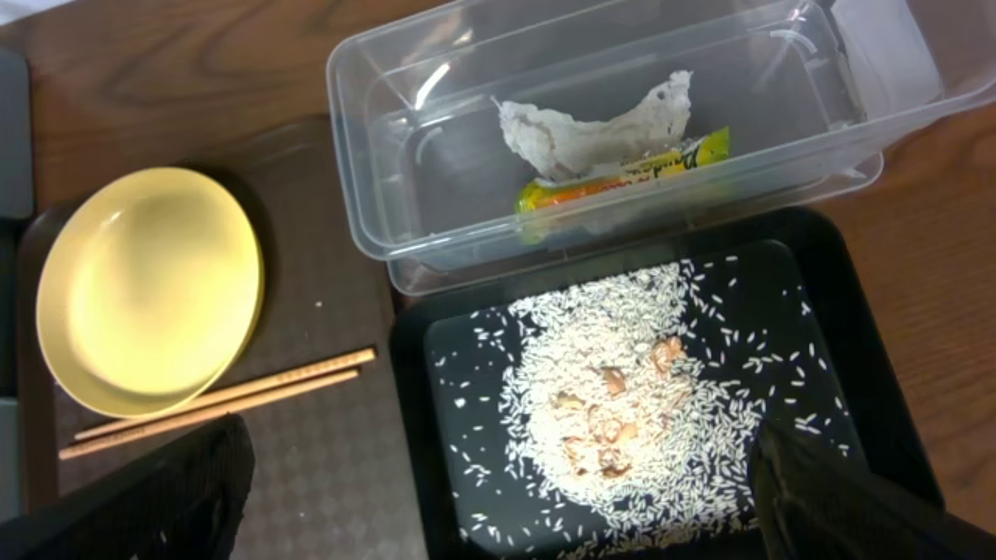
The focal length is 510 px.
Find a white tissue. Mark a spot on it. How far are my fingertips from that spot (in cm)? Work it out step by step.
Where the fingertips would meet: at (492, 463), depth ≈ 9.5 cm
White tissue: at (562, 145), depth ≈ 33.0 cm
Forward = object depth - fingertip depth = 33.0 - 9.5 = 23.5 cm
Right of the fingertips ≈ 4.5 cm
Down from the fingertips ≈ -12.1 cm
Straight-line distance = √(forward² + right² + down²) = √(23.5² + 4.5² + (-12.1)²) = 26.8 cm
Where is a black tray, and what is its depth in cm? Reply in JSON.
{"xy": [794, 232], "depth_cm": 31.0}
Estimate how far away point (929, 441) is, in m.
0.294
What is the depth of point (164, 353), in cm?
37.6
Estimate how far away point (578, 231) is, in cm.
31.0
